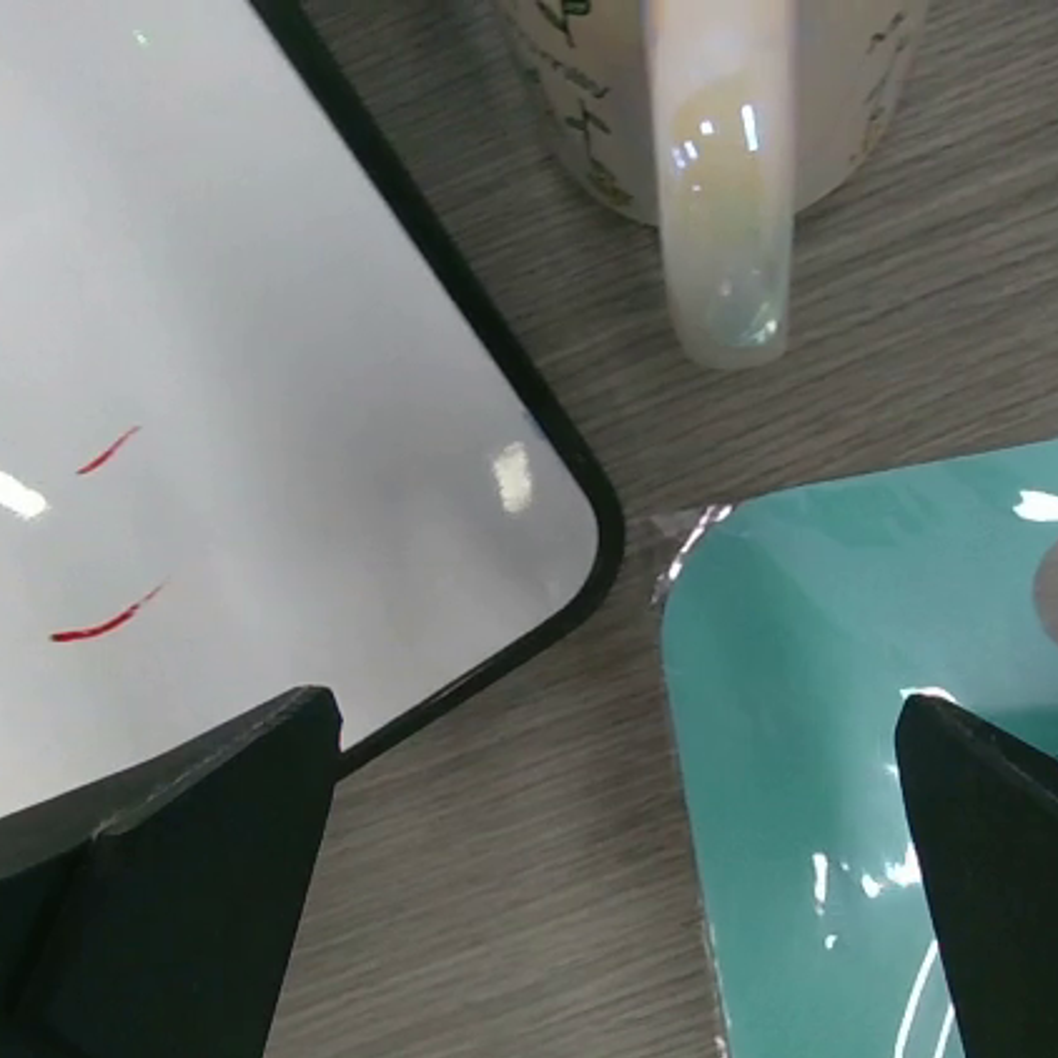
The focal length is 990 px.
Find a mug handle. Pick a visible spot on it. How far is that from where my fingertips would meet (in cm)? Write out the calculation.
Where the fingertips would meet: at (609, 719), depth ~ 14.9 cm
Mug handle: at (720, 56), depth ~ 13.0 cm
Forward = object depth - fingertip depth = 13.0 - 14.9 = -1.9 cm
Right of the fingertips ~ 1.5 cm
Down from the fingertips ~ -9.0 cm
Distance = sqrt(forward**2 + right**2 + down**2) = sqrt((-1.9)**2 + 1.5**2 + (-9.0)**2) = 9.3 cm
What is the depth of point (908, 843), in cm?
22.0
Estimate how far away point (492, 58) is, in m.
0.238
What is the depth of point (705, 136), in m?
0.135
